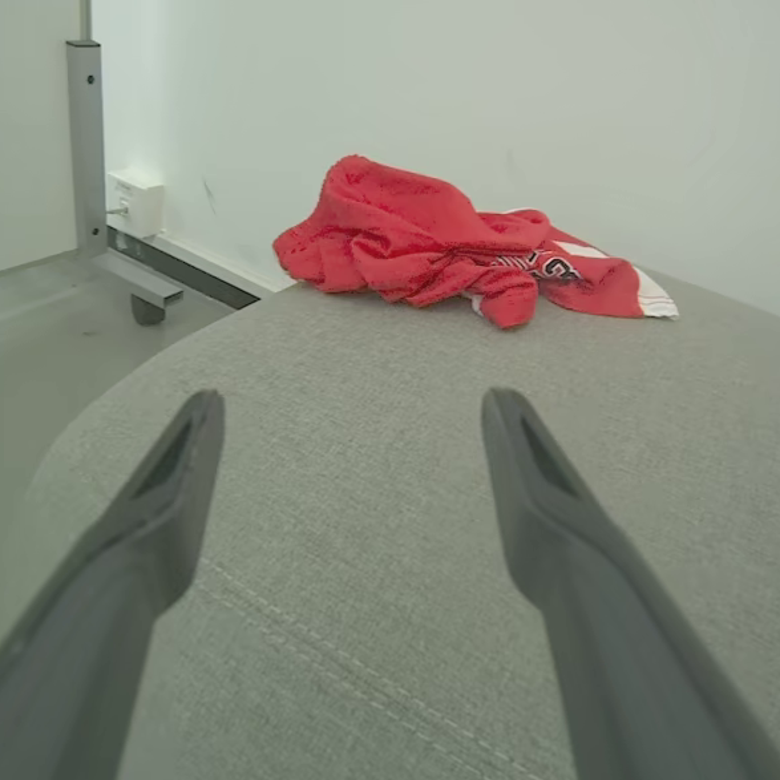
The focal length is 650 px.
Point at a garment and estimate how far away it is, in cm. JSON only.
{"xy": [393, 237], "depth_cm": 40.7}
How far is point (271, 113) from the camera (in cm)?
90.8
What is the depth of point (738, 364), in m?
0.397
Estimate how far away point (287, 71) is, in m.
0.869
